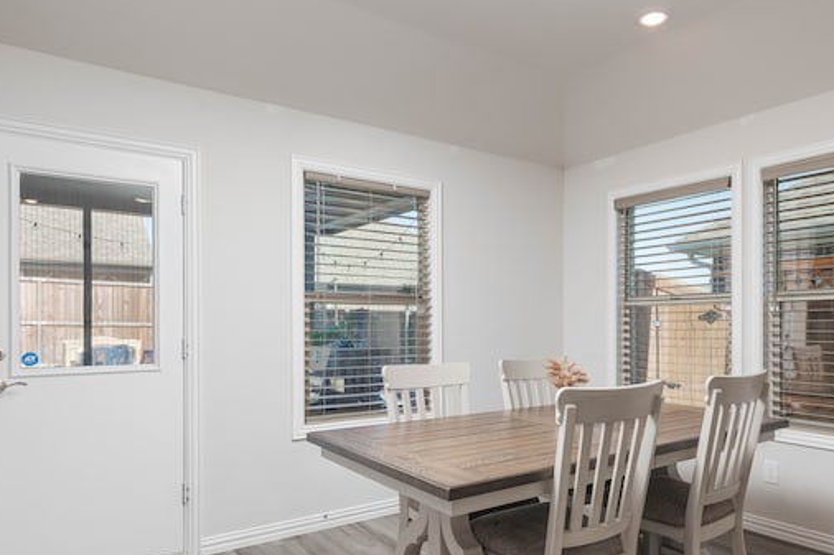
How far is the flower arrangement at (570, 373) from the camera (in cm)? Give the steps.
Opposite edges: (546, 373), (587, 373)
Real span: about 19.2 cm
Span in pixels = 587 - 546 = 41 px
Focal length: about 590 px
Distance = focal length * real span / span in pixels = 590 * 19.2 / 41 = 276.3 cm
